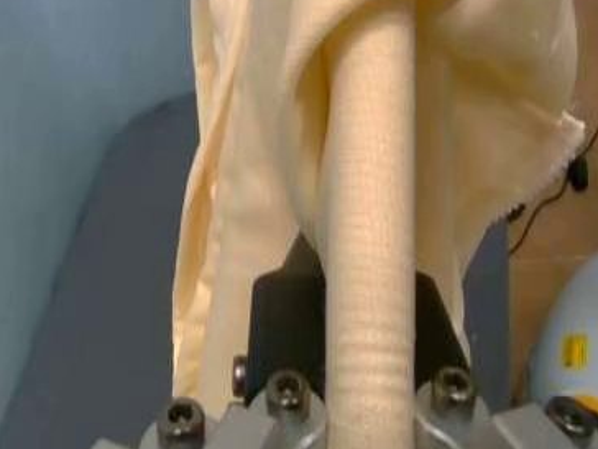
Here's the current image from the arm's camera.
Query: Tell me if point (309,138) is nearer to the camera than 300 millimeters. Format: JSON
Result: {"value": true}
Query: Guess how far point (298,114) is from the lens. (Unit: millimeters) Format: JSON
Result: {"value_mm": 123}
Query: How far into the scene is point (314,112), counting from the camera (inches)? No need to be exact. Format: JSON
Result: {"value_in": 5}
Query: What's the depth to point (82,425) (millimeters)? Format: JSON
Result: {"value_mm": 629}
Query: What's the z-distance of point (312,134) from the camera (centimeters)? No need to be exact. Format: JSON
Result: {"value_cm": 13}
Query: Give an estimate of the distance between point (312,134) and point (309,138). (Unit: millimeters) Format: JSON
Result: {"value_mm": 1}
